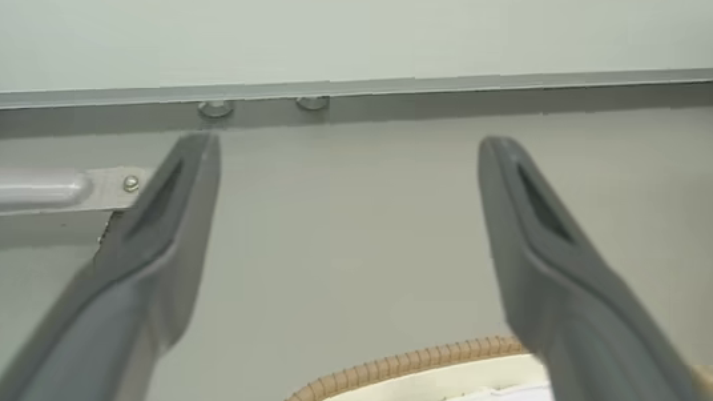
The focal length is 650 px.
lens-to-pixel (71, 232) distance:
598 millimetres
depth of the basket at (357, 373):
390 millimetres
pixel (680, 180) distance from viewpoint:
733 millimetres
